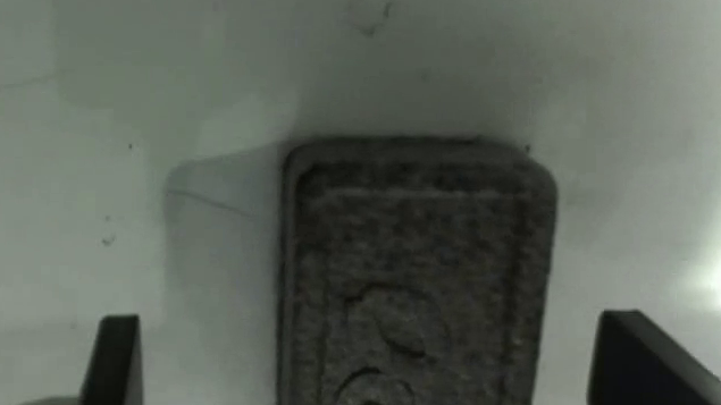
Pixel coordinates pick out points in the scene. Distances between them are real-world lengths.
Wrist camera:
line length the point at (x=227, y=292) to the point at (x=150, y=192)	2.9 centimeters.
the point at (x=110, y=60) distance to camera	17.9 centimeters.
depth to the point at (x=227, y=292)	19.1 centimeters.
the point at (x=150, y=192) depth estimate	18.5 centimeters.
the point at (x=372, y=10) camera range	18.3 centimeters.
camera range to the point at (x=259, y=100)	18.4 centimeters.
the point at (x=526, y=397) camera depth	18.0 centimeters.
